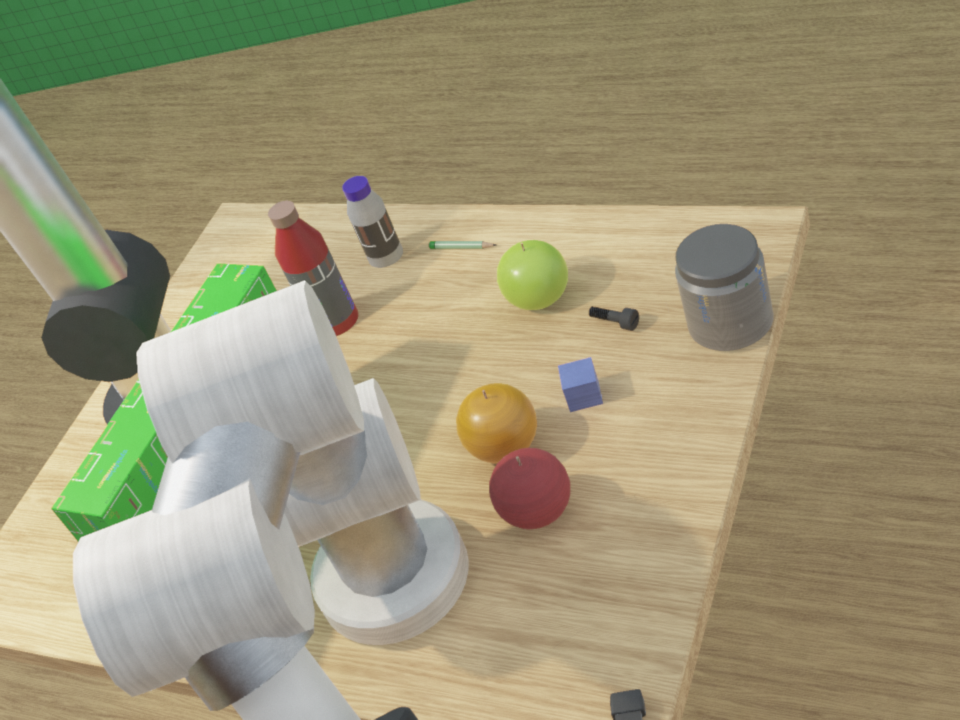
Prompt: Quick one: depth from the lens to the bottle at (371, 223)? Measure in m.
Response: 1.49 metres

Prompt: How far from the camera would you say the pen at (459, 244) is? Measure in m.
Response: 1.51 metres

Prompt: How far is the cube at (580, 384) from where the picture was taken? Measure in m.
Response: 1.26 metres

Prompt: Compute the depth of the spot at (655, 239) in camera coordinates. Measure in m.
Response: 1.43 metres

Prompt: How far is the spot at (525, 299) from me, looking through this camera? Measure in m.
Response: 1.37 metres

